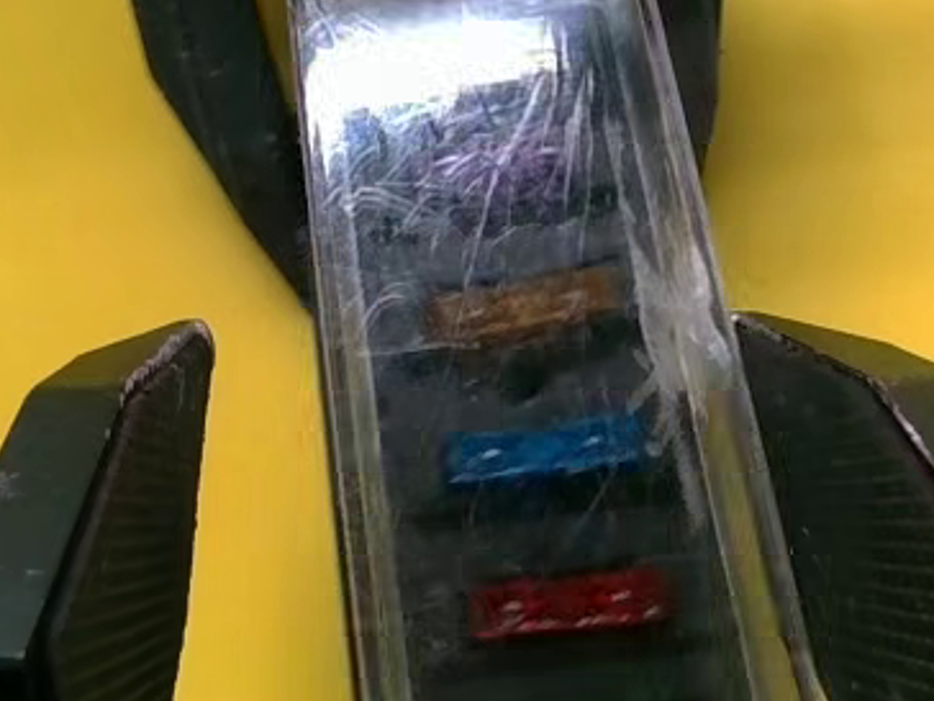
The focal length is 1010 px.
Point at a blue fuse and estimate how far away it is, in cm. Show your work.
Location: (594, 445)
Edge pixels: (448, 464), (644, 438)
Size in the image = √((644 - 448)² + (464 - 438)²) = 198 px
Real size ≈ 1.9 cm
Distance = focal length × real size / size in the image = 1010 × 1.9 / 198 = 9.7 cm
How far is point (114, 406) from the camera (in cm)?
8.1
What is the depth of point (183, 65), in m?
0.129
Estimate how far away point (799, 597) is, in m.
0.094
